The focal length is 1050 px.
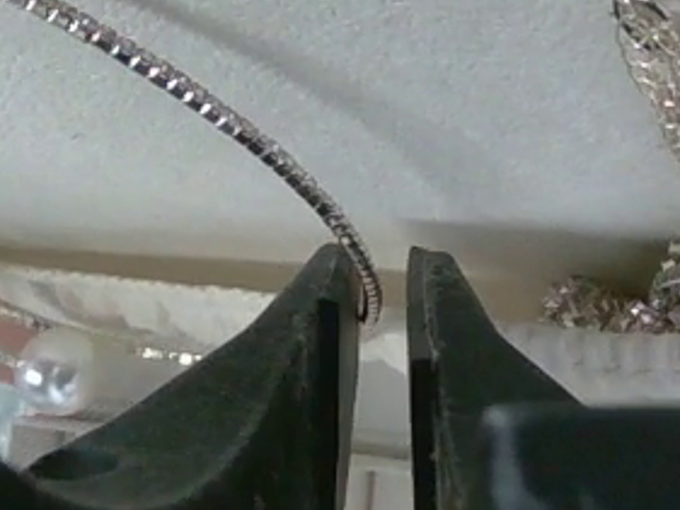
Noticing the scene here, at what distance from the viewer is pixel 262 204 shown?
15.3 cm

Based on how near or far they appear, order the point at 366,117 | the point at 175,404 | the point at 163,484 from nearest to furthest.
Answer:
the point at 163,484 < the point at 175,404 < the point at 366,117

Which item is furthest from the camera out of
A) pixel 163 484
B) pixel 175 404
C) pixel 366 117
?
pixel 366 117

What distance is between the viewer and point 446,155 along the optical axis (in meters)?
0.126

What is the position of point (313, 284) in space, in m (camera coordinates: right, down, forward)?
(-0.003, 0.003, 0.130)

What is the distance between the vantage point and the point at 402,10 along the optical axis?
97 millimetres

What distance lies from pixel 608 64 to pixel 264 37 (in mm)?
35

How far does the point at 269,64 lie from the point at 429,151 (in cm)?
2.4

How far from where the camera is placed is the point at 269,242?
166mm

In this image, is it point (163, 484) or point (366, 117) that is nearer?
point (163, 484)

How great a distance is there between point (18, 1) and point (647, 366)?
9.1cm

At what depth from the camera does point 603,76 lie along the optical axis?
10.1 cm

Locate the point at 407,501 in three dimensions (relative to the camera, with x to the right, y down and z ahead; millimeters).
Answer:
(14, 49, 219)

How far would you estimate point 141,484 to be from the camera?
7.3 centimetres

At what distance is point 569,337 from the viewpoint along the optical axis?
0.146m

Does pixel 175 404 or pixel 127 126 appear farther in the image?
pixel 127 126

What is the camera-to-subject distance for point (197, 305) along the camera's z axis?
185mm

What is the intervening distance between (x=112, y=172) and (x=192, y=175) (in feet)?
0.044

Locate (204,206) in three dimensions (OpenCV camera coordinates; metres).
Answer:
(-0.020, -0.008, 0.158)

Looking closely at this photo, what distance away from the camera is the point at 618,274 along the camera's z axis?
15.1cm

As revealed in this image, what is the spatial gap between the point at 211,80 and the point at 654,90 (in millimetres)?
51

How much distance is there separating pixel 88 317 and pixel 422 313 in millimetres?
102
